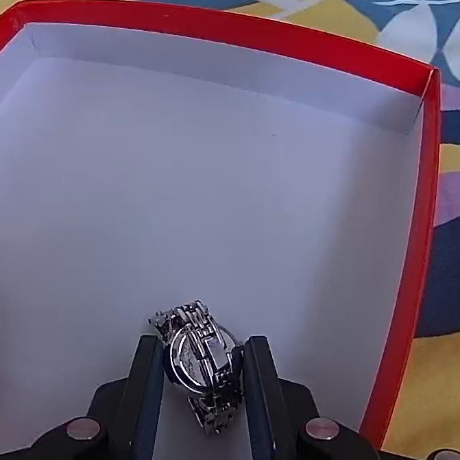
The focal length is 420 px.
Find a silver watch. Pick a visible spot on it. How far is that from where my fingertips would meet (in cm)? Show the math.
Where the fingertips would meet: pixel (208, 359), depth ≈ 12.9 cm
Silver watch: pixel (201, 371), depth ≈ 11.5 cm
Ahead = object depth - fingertip depth = 11.5 - 12.9 = -1.4 cm
Right of the fingertips ≈ -0.2 cm
Down from the fingertips ≈ 0.0 cm
Total distance = sqrt(ahead^2 + right^2 + down^2) = sqrt((-1.4)^2 + (-0.2)^2 + 0.0^2) = 1.4 cm
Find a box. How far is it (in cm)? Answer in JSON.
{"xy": [197, 20], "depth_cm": 16.7}
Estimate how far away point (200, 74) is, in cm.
18.6
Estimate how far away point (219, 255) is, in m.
0.144
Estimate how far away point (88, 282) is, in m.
0.144
